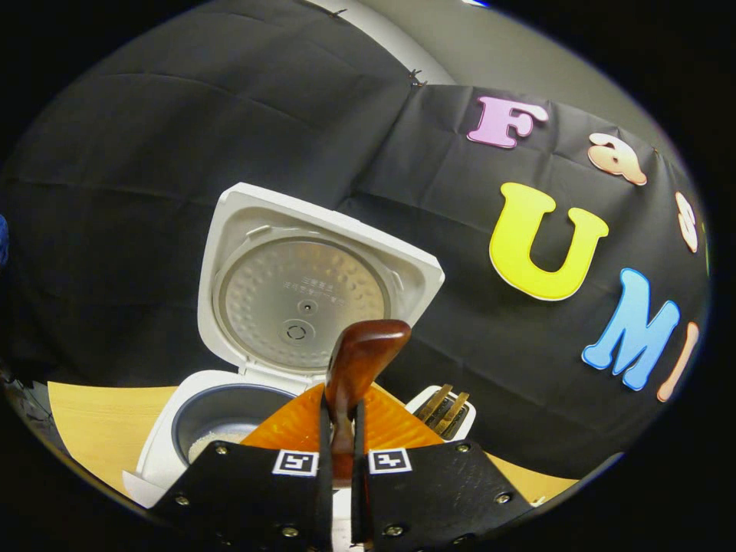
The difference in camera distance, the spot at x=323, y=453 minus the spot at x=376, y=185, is -0.69 m.
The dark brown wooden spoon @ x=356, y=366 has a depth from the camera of 0.09 m.
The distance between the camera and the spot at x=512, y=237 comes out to 0.58 m.
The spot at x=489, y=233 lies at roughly 0.61 m from the camera.
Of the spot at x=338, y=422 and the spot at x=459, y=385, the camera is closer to the spot at x=338, y=422.
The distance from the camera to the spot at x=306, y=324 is 0.24 m.
